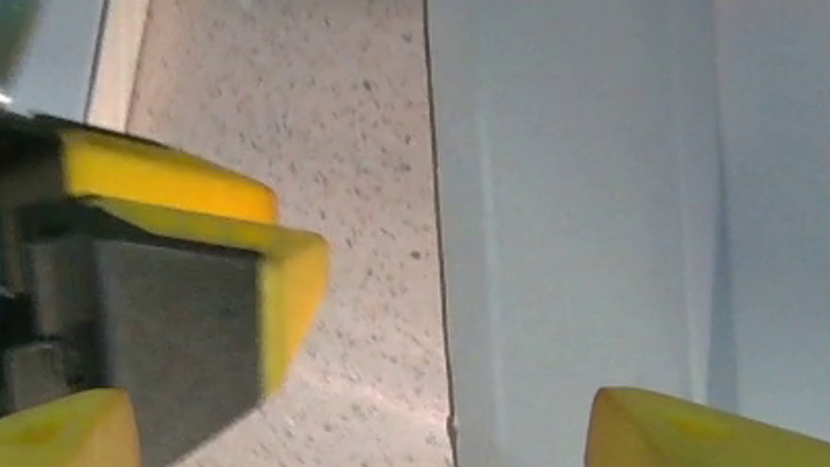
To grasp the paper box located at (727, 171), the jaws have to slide right.
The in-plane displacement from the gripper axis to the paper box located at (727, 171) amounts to 13 cm right and 7 cm down.
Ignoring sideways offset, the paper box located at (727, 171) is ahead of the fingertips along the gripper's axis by 18 cm.
